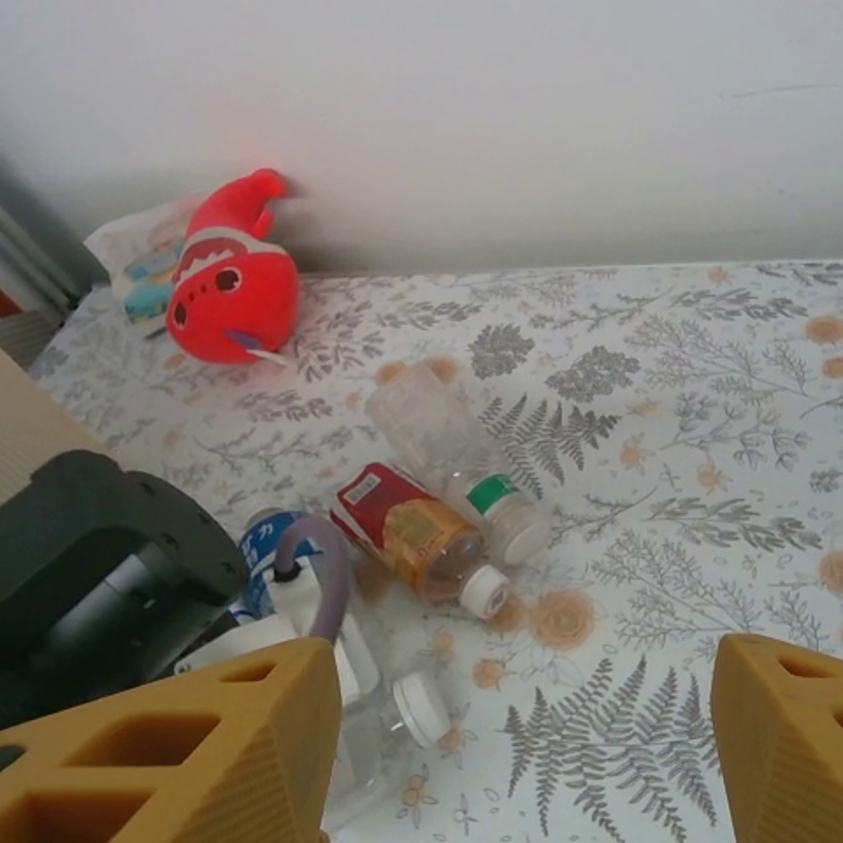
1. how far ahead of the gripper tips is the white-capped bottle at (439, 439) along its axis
For the fingertips to be even with the white-capped bottle at (439, 439), the arm must advance 0.366m.
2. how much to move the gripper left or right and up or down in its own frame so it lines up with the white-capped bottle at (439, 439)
To center the white-capped bottle at (439, 439) on the tool axis, the gripper moves 0.059m left and 0.158m down.
